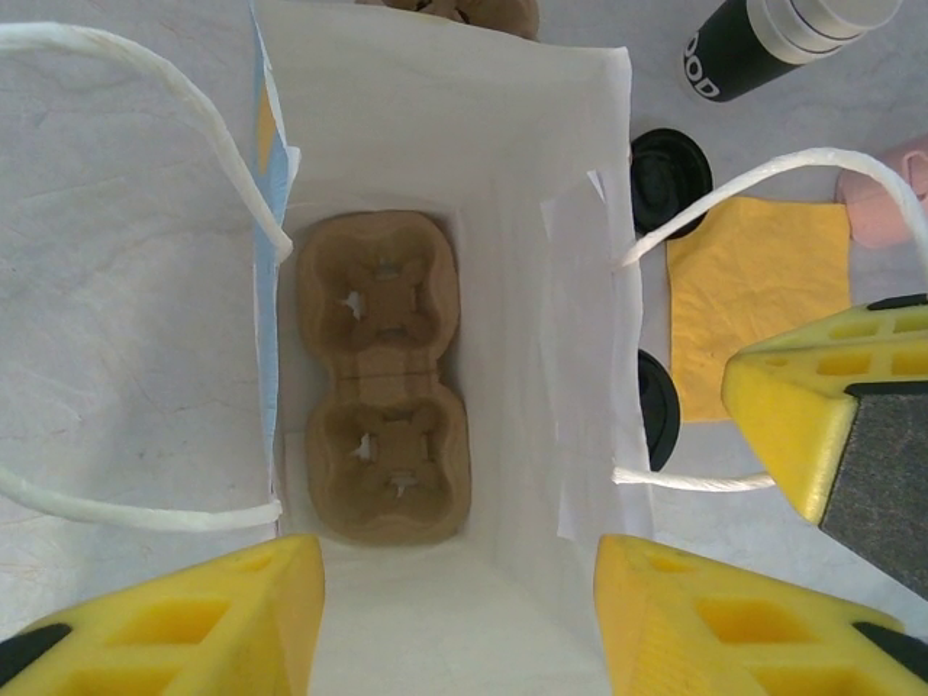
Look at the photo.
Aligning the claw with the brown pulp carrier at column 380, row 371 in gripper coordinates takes 4.8 centimeters to the left and 10.0 centimeters down.
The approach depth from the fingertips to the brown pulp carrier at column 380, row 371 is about 25.4 centimeters.
